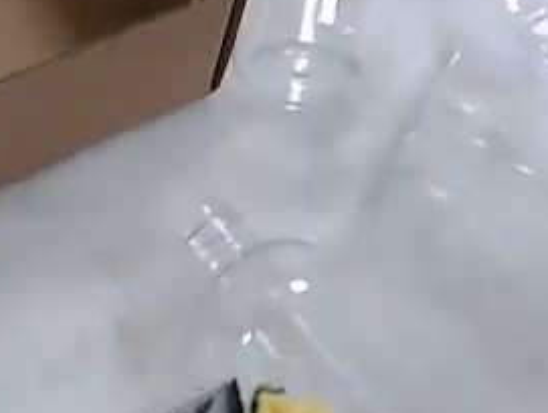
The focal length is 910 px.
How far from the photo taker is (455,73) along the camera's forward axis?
0.272 metres

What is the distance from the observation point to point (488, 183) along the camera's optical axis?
26.1cm

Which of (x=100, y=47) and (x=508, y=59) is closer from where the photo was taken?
(x=100, y=47)

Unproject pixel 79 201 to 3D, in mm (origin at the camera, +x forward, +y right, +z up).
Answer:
(235, -50, 1)

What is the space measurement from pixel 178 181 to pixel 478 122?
0.298 feet

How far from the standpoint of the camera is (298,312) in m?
0.234

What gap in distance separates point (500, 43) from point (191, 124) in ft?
0.331

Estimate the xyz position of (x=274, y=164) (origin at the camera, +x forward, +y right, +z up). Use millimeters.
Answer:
(249, 0, 11)

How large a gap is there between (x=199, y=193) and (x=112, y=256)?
0.093 feet

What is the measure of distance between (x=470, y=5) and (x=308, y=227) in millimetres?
94

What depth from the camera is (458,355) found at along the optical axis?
240 millimetres

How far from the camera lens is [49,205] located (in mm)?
234

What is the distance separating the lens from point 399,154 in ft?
0.847

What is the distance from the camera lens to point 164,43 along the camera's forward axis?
0.714 feet

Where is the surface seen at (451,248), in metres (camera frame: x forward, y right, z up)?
(0.251, 0.049, -0.011)

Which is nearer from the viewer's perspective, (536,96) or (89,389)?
(89,389)

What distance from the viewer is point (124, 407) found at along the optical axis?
0.713 ft

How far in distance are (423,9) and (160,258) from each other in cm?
11.4

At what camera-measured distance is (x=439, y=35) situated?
0.276 meters

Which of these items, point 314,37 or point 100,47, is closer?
point 100,47

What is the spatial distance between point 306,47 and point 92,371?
11.0 cm
